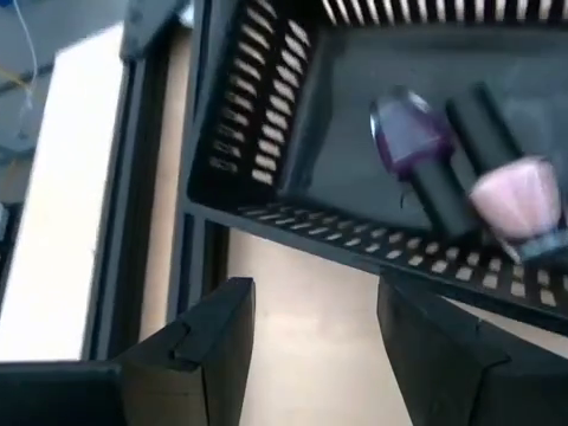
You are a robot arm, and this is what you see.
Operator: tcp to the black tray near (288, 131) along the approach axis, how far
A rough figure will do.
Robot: roughly 10 centimeters
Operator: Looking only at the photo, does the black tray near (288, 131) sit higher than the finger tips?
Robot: yes
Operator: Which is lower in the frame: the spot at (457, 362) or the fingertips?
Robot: the spot at (457, 362)
